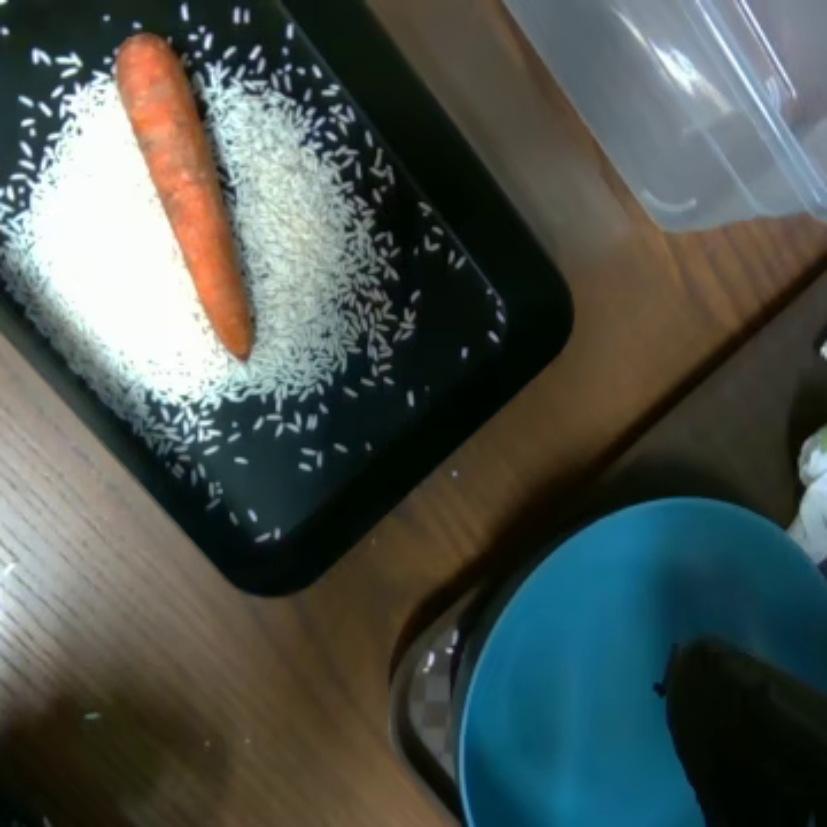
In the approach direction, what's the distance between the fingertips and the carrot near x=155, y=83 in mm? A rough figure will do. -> The axial distance from the jaws to the carrot is 235 millimetres.
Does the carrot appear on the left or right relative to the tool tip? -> In the photo, the carrot is found to the left of the gripper.
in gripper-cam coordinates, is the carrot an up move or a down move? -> In image space, the end effector points at the carrot after moving up.
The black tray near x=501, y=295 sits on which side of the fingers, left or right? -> The lateral correction needed for the black tray near x=501, y=295 is to the right.
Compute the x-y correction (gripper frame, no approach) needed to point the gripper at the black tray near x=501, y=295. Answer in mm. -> To center the black tray near x=501, y=295 on the tool axis, the gripper moves 83 millimetres right and 29 millimetres down.
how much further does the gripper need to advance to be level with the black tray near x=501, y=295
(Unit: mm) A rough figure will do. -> Along the gripper's pointing direction, the black tray near x=501, y=295 lies ahead of the fingertips by 261 millimetres.
